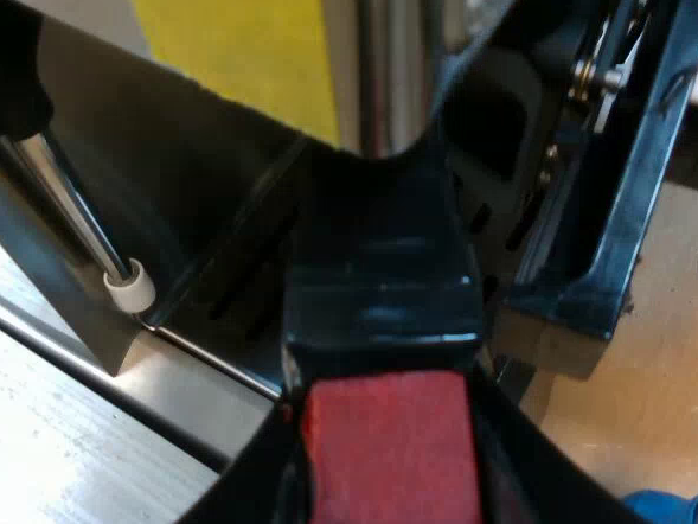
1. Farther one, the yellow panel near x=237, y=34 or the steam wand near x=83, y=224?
My answer is the steam wand.
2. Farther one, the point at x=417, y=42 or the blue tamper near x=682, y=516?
My answer is the blue tamper near x=682, y=516.
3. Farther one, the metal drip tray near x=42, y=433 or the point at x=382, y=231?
My answer is the metal drip tray near x=42, y=433.
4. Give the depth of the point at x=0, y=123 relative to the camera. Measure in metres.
About 0.153 m.
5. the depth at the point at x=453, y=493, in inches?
The camera is 3.2 in from the point at x=453, y=493.
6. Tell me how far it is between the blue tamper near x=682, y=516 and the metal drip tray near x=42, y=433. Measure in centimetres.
~20.3 cm
